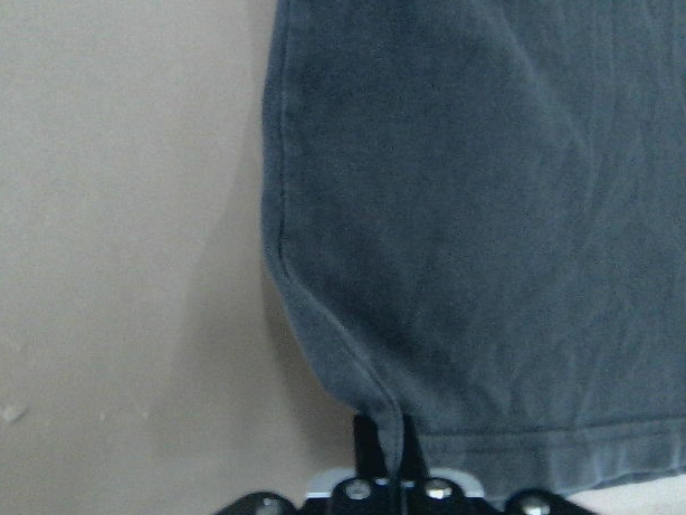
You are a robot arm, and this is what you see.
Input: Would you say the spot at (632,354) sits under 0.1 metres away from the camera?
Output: No.
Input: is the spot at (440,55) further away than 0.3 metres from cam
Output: No.
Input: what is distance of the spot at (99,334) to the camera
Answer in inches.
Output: Approx. 5.6 inches.
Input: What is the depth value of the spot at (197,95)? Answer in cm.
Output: Approx. 15.0 centimetres.
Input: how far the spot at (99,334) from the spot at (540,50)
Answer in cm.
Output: Approx. 18.5 centimetres.
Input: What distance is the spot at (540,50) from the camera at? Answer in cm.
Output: Approx. 20.2 centimetres.
